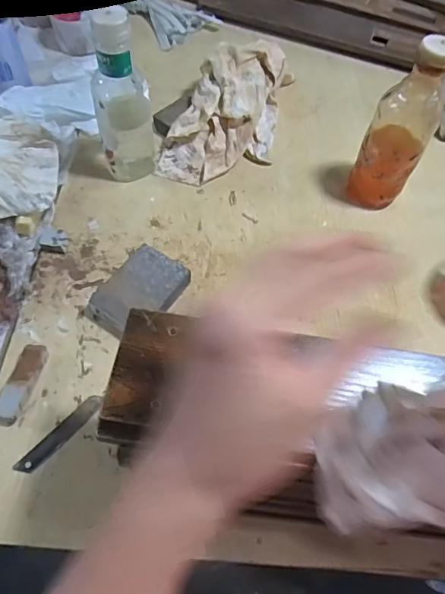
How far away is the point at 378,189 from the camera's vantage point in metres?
0.59

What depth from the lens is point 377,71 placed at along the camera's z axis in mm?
790

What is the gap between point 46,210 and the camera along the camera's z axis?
1.945 ft

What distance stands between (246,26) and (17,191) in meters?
0.53

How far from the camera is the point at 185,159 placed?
0.65 metres

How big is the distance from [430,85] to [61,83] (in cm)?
49.2

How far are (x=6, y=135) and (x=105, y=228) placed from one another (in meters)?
0.18

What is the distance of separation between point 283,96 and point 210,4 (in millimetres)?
257

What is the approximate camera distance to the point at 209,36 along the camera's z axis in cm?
81.5

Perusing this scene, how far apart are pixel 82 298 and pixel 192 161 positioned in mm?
252

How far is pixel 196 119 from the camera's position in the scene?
63.5 cm

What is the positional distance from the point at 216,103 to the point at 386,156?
23.3 cm

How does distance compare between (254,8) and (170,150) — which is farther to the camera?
(254,8)

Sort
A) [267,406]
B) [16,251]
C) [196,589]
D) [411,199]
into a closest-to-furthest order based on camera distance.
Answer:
1. [267,406]
2. [16,251]
3. [411,199]
4. [196,589]

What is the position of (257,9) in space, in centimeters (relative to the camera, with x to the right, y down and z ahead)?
(6.2, -51.5, 84.3)

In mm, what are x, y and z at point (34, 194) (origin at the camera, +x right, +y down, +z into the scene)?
(-227, -124, 569)

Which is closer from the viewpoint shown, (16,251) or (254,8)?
(16,251)

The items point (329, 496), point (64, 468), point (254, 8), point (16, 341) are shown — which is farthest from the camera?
point (254, 8)

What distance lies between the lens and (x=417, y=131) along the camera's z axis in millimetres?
533

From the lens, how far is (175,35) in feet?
2.60

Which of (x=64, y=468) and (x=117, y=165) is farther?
(x=117, y=165)

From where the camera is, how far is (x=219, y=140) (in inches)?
25.50

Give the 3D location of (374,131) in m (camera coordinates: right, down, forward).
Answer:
(0.179, -0.195, 0.554)
